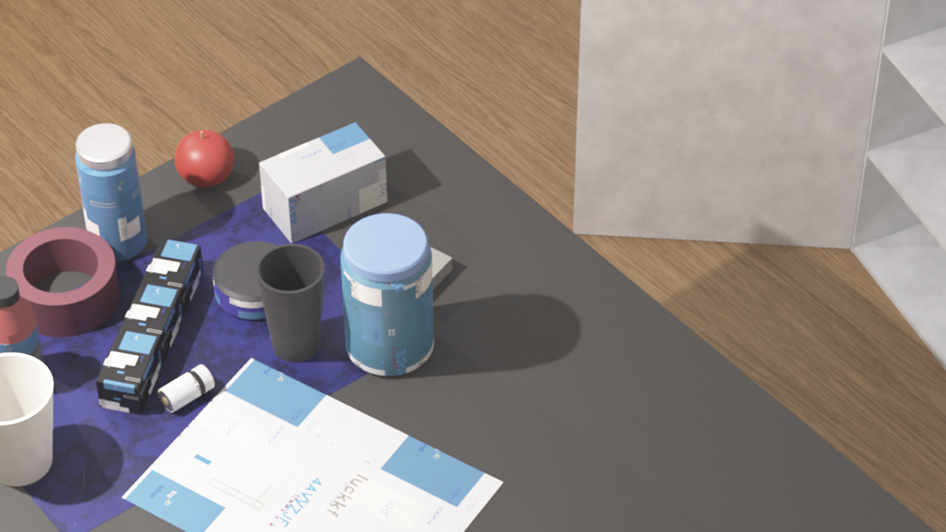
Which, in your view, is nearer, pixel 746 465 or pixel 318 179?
pixel 746 465

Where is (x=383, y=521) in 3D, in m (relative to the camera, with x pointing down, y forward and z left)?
(0.241, 2.431, 0.084)

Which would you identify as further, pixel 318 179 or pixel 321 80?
pixel 321 80

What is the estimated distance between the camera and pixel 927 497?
3415mm

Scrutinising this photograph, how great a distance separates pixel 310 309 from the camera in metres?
2.514

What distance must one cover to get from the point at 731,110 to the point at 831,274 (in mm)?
312

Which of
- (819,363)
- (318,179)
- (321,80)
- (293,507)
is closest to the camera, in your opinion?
(293,507)

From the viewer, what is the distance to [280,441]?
249.9cm

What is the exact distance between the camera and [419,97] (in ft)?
12.990

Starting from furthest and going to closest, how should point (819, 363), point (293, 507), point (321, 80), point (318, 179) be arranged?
1. point (819, 363)
2. point (321, 80)
3. point (318, 179)
4. point (293, 507)

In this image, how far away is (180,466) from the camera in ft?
8.130

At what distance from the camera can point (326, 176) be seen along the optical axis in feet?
8.716

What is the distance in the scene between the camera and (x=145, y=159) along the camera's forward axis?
3.867 m

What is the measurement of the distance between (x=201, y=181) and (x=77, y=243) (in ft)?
0.529

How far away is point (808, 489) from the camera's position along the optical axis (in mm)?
2457

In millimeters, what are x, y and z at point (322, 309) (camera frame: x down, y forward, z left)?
(44, 2621, 153)

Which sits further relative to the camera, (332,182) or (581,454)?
(332,182)

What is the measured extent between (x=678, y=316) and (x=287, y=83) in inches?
29.90

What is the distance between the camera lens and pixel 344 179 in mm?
2666

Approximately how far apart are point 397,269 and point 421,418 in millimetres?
163

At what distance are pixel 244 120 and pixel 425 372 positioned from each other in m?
0.420

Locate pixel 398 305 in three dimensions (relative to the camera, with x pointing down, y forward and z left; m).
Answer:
(0.038, 2.479, 0.072)

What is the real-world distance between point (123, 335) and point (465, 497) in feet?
1.257
